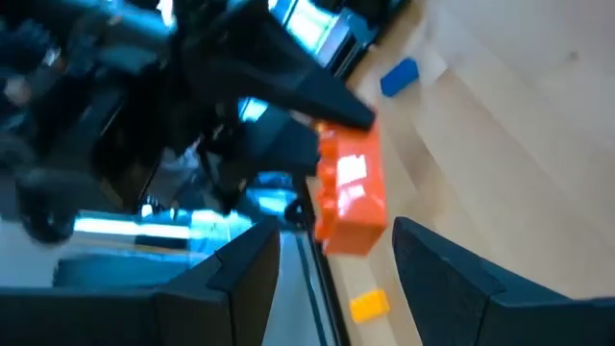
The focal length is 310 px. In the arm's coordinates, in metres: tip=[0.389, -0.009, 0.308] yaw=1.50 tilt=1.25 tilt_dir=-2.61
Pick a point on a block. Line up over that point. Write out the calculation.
Block: pixel (352, 192)
Where the gripper would land: (358, 235)
Offset right in the picture: about 0.003 m
Offset up in the picture: about 0.015 m
Picture right, in the arm's axes = (cos(yaw), sin(yaw)) = (cos(1.50), sin(1.50)) = (0.071, 0.997)
Picture up, in the arm's axes = (-sin(yaw), cos(yaw)) = (-0.997, 0.071)
Move = offset right * picture right + offset up * picture up = 0.003 * (0.071, 0.997) + 0.015 * (-0.997, 0.071) = (-0.015, 0.004) m
Goal = tip + move = (0.389, -0.009) + (-0.015, 0.004) = (0.374, -0.005) m
Length of the move = sqrt((-0.015)^2 + 0.004^2) = 0.016 m
Lined up to begin with (within 0.02 m)? 0.016 < 0.02, so yes
